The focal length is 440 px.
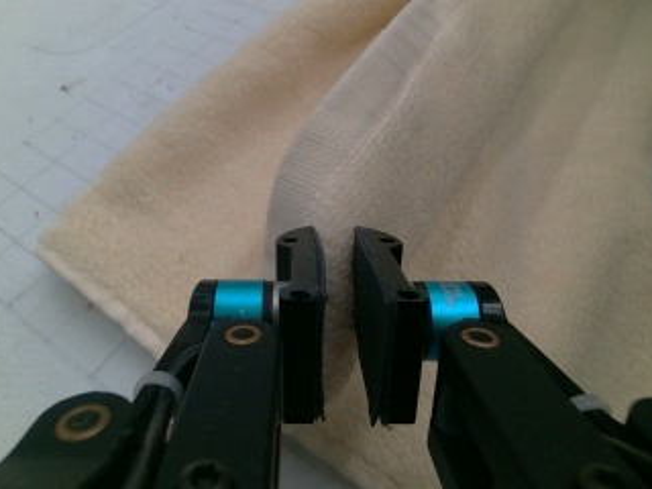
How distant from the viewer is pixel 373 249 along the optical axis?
0.309 ft

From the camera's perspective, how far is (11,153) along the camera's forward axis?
0.654 feet

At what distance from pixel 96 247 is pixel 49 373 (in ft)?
0.160

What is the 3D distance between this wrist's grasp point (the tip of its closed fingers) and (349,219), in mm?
14

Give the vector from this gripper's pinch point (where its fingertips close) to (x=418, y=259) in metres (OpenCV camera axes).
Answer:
(0.029, -0.001, 0.037)

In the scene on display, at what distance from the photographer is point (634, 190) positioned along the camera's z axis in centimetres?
18.3

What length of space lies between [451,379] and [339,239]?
5.1 cm

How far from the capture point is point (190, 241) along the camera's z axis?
0.172 metres

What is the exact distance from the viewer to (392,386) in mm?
79

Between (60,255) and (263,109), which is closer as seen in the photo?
(60,255)

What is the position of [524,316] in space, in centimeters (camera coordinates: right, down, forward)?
(6.1, 2.2, 14.2)

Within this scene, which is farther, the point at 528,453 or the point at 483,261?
the point at 483,261

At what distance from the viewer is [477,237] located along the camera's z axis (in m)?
0.164

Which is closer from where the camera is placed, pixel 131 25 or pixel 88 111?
pixel 88 111

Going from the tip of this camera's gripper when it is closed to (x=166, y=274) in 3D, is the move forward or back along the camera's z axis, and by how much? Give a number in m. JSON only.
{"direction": "forward", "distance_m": 0.049}

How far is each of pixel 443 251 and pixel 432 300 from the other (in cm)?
7.9

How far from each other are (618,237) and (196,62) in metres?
0.220

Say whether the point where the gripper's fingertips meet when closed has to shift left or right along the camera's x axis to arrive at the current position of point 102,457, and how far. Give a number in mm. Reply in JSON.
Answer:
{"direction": "left", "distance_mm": 27}

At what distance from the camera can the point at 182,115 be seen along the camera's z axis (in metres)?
0.193

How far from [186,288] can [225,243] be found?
0.079 feet

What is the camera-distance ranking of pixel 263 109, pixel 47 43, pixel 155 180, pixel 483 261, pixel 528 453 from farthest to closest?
pixel 47 43 > pixel 263 109 > pixel 155 180 > pixel 483 261 > pixel 528 453

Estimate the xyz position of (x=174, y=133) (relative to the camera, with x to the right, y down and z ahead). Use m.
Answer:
(-0.067, -0.049, 0.189)

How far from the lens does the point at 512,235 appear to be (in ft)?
0.552

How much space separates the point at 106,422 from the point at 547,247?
0.513ft

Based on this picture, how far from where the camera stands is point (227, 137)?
19.7 centimetres

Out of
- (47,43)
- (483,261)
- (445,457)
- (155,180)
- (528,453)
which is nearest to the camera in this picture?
(528,453)

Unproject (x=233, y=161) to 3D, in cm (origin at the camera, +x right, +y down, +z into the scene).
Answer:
(-4.2, -3.7, 19.4)
